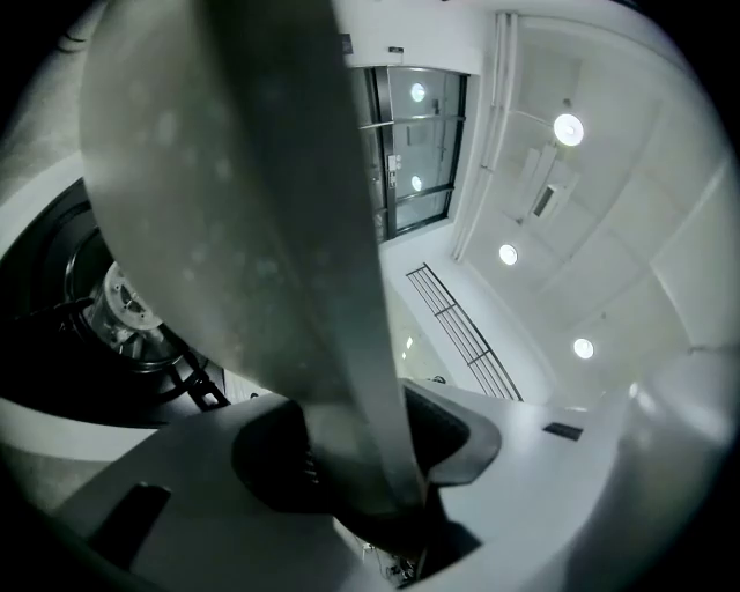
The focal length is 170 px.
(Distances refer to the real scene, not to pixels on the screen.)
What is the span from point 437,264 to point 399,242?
177.6 centimetres

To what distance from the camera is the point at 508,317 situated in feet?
13.157

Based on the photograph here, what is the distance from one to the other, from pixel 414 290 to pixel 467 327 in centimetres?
170.0

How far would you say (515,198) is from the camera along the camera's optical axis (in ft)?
10.329

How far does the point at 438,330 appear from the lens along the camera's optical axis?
409.5cm

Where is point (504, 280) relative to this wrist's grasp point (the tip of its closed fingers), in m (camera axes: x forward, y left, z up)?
(4.057, -3.905, 0.509)

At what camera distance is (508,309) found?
4.102 metres

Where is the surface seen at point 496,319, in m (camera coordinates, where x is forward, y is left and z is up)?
(4.021, -3.492, -0.623)

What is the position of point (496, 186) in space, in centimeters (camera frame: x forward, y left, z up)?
(342.4, -334.8, 282.5)

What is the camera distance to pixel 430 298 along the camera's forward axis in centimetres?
452.9

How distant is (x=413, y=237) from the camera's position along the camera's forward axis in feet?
13.134

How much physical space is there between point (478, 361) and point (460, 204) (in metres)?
3.809

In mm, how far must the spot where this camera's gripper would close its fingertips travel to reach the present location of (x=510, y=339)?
5310

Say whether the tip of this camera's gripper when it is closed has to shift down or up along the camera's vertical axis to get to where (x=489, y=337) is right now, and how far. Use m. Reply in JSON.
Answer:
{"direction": "down", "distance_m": 0.976}

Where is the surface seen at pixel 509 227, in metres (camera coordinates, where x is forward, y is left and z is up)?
(3.669, -3.777, 1.833)

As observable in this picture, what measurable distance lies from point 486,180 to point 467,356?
3969 mm

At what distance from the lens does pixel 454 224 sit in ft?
13.760

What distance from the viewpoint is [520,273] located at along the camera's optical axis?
12.374 ft

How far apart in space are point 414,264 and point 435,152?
289.4 centimetres

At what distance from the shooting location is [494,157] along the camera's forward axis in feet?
7.827

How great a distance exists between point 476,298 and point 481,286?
50.6 cm
